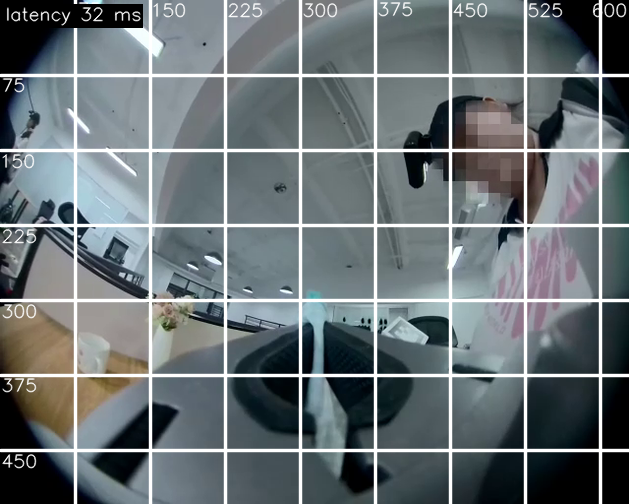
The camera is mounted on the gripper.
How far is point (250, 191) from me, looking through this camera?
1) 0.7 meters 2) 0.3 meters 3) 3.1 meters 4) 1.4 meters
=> 3)
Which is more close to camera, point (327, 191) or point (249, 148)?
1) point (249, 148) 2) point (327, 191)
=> 1)
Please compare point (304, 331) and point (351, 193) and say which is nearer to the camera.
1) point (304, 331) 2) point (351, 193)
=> 1)
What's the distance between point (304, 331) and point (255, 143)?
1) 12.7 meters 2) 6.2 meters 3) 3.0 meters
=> 3)
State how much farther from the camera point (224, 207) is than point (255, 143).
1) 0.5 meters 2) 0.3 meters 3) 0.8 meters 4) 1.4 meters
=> 4)
